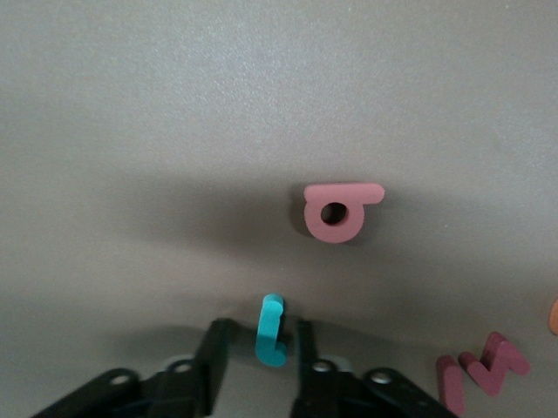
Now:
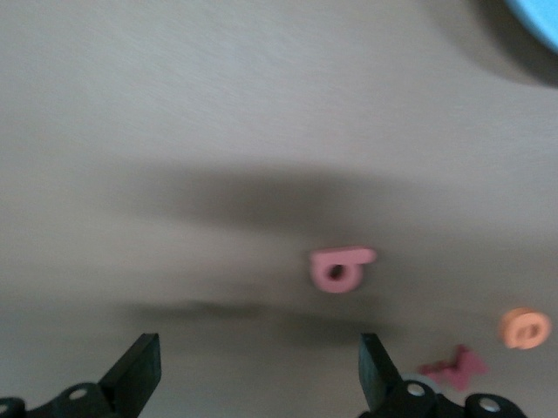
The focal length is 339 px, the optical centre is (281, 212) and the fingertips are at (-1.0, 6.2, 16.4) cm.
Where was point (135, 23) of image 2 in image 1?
out of view
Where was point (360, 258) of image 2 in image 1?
[364, 196]
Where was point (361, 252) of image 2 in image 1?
[368, 186]
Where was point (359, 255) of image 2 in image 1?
[363, 192]
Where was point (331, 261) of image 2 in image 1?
[329, 198]
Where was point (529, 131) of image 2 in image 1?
out of view
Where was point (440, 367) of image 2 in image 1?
[467, 361]
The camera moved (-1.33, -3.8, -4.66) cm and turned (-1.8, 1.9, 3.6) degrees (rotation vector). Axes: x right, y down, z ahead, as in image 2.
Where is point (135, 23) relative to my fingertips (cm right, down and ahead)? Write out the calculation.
Same point in image 1: out of view, so can't triangulate
Depth by eye: about 15.8 cm
Right of the camera = (x - centre x) * depth / focal length = (135 - 281) * 15.8 / 339 = -6.8 cm
Down from the camera = (y - centre y) * depth / focal length = (23 - 212) * 15.8 / 339 = -8.8 cm
From the fingertips = (right, down, depth) - fingertips = (-6.8, -8.8, 15.8) - (-1.0, 6.2, 16.4) = (-5.8, -15.0, -0.6) cm
Between the fingers? no
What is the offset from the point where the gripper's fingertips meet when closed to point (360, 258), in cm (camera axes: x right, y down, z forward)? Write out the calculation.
Same point in image 1: (364, 196)
Lens distortion: small
With the camera's turn undone = (364, 196) rotated by (1.8, -1.9, -3.6) degrees = (351, 181)
Disparity in y = 181 - 258 = -77 px
Pixels from centre = 181 - 212 = -31 px
Depth = (focal length * move down - pixels from centre * move ahead) / disparity = (339 * (-3.8) - (-31) * (-4.66)) / (-77) = (-1288.2 - 144.46) / (-77) = -1432.66 / (-77) = 18.6 cm
Right of the camera = (x - centre x) * depth / focal length = (360 - 281) * 18.6 / 339 = 4.3 cm
Down from the camera = (y - centre y) * depth / focal length = (258 - 212) * 18.6 / 339 = 2.5 cm
From the fingertips = (right, down, depth) - fingertips = (4.3, 2.5, 18.6) - (-1.0, 6.2, 16.4) = (5.3, -3.7, 2.2) cm
Between the fingers? no
